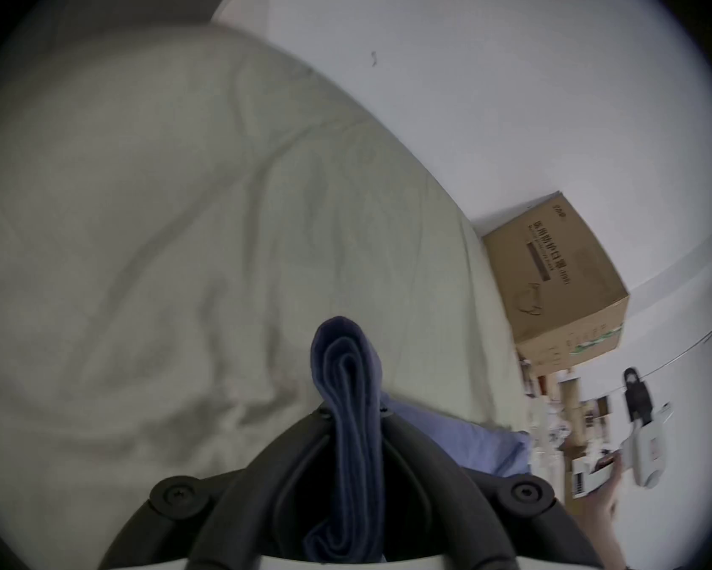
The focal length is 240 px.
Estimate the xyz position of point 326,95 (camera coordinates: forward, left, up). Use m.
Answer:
(0.584, 0.084, 0.575)

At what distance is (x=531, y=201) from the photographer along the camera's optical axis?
0.916 meters

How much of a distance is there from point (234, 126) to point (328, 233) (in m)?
0.213

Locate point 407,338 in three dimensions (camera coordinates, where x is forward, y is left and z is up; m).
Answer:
(0.315, -0.069, -0.071)

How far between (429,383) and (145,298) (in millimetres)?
336

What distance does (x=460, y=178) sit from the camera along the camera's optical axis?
91.7 centimetres

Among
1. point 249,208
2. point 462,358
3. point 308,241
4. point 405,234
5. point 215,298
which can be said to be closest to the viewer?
point 215,298

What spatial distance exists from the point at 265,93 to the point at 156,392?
527mm

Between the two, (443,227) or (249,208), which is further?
(443,227)

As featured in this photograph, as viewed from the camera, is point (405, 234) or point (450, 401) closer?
point (450, 401)

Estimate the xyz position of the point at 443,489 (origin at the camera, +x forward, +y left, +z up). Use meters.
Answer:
(0.044, -0.023, -0.052)

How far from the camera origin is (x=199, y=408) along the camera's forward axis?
0.129 m

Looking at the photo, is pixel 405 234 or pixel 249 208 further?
pixel 405 234

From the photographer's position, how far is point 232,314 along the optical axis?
177 millimetres

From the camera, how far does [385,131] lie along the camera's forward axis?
78.4 centimetres

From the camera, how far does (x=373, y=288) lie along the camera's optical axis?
0.312 meters

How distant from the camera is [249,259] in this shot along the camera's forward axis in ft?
0.684

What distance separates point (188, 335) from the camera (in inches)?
5.76

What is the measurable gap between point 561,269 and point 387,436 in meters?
1.013

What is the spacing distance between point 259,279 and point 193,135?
0.210 meters

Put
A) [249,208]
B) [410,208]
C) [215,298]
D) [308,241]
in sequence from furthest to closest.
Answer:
[410,208] → [308,241] → [249,208] → [215,298]

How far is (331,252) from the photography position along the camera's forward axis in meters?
0.286

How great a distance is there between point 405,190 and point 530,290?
643 millimetres
